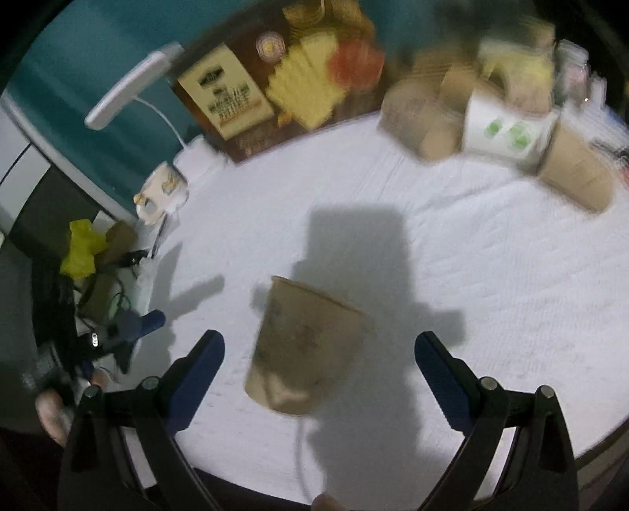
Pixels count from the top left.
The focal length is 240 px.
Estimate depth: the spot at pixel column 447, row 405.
That's 2.8 in.

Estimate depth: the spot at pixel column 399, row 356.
That's 6.4 in.

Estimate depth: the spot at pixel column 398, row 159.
That's 10.2 in.

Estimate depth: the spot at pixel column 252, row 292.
That's 10.0 in.

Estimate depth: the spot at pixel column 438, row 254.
That's 7.3 in.

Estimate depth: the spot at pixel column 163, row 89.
That's 13.6 in.

